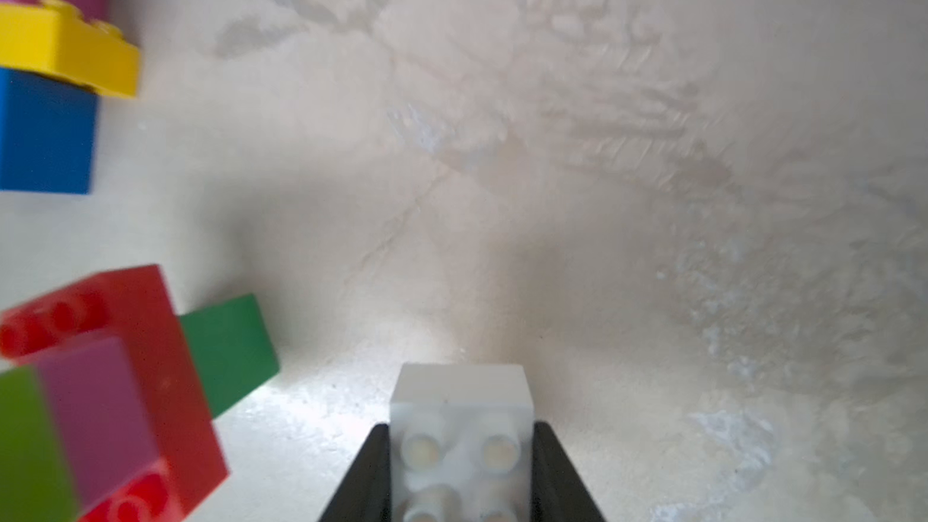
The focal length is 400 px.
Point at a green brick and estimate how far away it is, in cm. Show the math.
Location: (226, 335)
Opposite edges: (216, 305), (247, 394)
Apparent size = sqrt((247 - 216)^2 + (394 - 305)^2) = 94 px
True size: about 3.1 cm
Distance from the camera = focal length * true size / apparent size = 400 * 3.1 / 94 = 13.2 cm
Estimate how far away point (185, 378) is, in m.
0.117
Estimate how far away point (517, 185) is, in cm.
15.1
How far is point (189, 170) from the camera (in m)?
0.160
